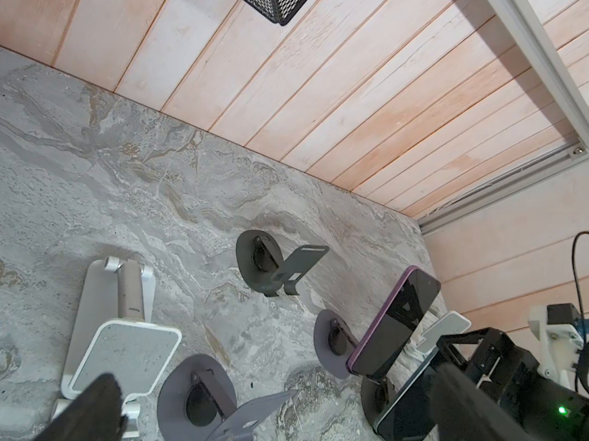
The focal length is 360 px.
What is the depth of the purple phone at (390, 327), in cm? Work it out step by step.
Actual size ≈ 14.5 cm
Opposite edges: (361, 375), (426, 273)
Apparent size = sqrt((426 - 361)^2 + (375 - 273)^2) = 121 px
Depth = focal length * actual size / apparent size = 360 * 14.5 / 121 = 43.1 cm
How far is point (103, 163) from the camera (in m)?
0.406
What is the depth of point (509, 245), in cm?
79.3
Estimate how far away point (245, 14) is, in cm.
42.5
